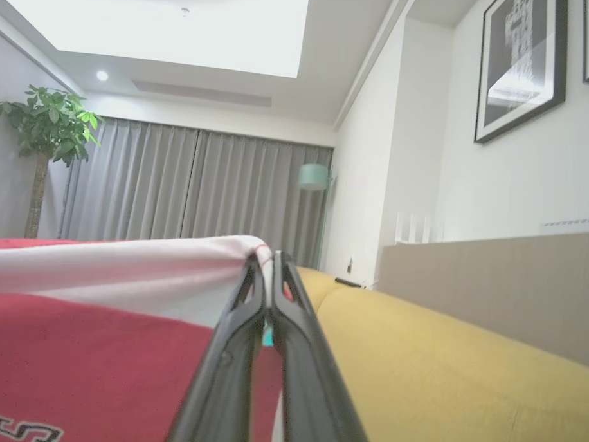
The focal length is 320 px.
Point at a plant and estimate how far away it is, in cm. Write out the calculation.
Position in the image: (49, 119)
Edges: (39, 153), (52, 90)
Size in pixels = √((52 - 39)² + (153 - 90)²) = 64 px
Actual size ≈ 58.9 cm
Depth = focal length · actual size / size in pixels = 320 · 58.9 / 64 = 294.5 cm
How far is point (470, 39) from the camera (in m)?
1.519
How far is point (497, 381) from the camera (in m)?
0.379
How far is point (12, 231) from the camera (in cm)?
291.4
